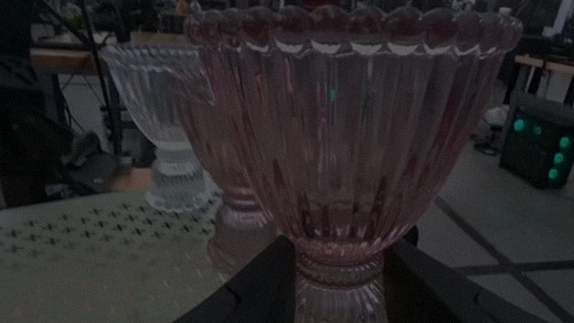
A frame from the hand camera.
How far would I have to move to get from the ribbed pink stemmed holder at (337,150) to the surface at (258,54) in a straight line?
The Euclidean distance from the ribbed pink stemmed holder at (337,150) to the surface at (258,54) measures 2.3 cm.

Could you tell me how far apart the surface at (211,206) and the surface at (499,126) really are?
The vector from the surface at (211,206) to the surface at (499,126) has a length of 384.4 cm.

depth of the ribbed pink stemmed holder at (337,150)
The range from the camera to the ribbed pink stemmed holder at (337,150) is 7.7 cm.

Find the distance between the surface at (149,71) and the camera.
Along the camera's viewing axis, the surface at (149,71) is 20.4 cm out.

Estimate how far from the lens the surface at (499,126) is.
As far as I can tell, the surface at (499,126) is 354.5 cm from the camera.

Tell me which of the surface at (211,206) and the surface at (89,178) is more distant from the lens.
Of the pair the surface at (211,206) and the surface at (89,178), the one farther out is the surface at (89,178).

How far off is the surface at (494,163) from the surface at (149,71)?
Measured in 3D, the distance from the surface at (149,71) to the surface at (494,163) is 349.4 cm.

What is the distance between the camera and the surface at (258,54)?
Looking through the camera, the surface at (258,54) is about 7.4 cm away.

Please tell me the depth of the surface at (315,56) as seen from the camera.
The surface at (315,56) appears at a camera distance of 7.1 cm.

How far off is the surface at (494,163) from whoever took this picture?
Seen from the camera, the surface at (494,163) lies at a depth of 321.9 cm.

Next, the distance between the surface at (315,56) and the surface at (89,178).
The surface at (315,56) and the surface at (89,178) sit about 53.5 cm from each other.

